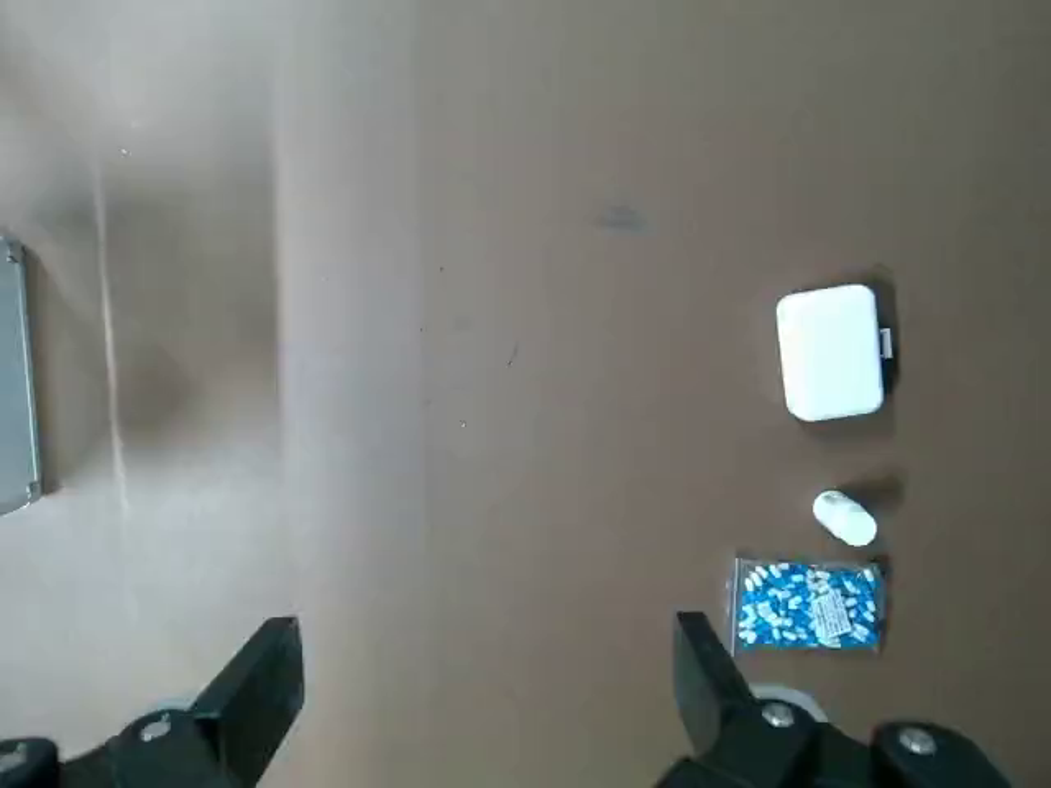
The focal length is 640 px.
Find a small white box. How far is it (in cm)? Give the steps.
Position in the image: (826, 327)
Endpoints: (822, 290), (839, 417)
Size in the image = √((839 − 822)² + (417 − 290)²) = 128 px
True size ≈ 10.6 cm
Distance from the camera = focal length × true size / size in the image = 640 × 10.6 / 128 = 53.0 cm
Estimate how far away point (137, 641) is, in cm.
62.5
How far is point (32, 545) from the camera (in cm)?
61.7
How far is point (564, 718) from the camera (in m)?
0.613
